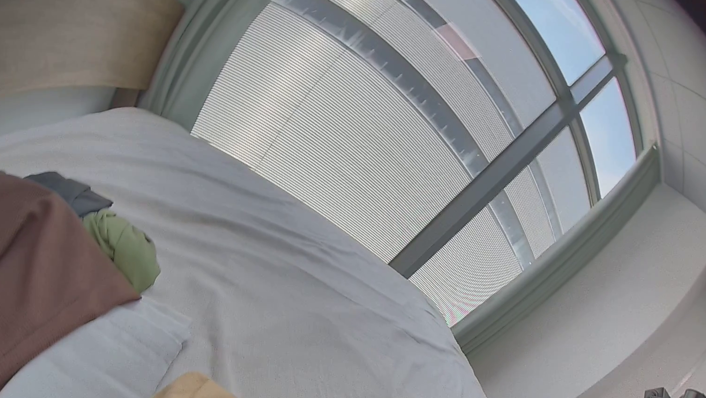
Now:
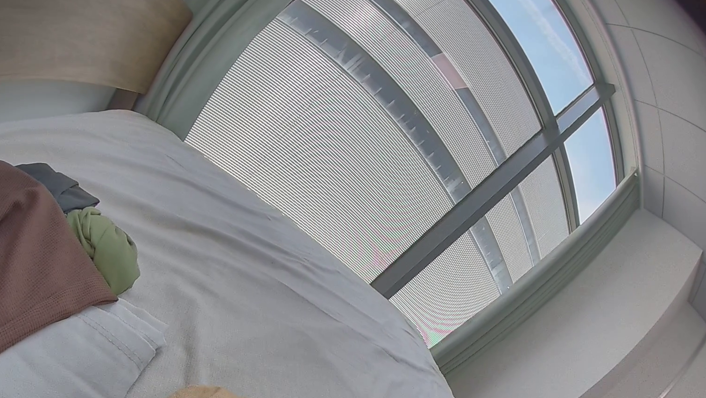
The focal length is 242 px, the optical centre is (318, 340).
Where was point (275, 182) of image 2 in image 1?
[286, 166]
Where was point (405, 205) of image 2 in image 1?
[420, 181]
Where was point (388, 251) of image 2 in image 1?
[405, 230]
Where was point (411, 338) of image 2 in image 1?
[432, 318]
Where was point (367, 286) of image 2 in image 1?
[386, 267]
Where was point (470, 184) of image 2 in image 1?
[487, 156]
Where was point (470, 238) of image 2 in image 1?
[489, 213]
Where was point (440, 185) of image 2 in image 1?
[455, 159]
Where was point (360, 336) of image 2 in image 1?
[380, 319]
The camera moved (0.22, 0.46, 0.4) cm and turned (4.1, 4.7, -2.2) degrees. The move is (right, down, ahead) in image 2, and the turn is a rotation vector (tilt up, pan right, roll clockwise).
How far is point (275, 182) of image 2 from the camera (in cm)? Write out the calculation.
In image 1: (286, 166)
Lens distortion: too large to triangulate
Estimated depth ≈ 102.4 cm
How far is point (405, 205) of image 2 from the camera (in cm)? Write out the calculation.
In image 1: (420, 181)
Lens distortion: too large to triangulate
Estimated depth ≈ 120.5 cm
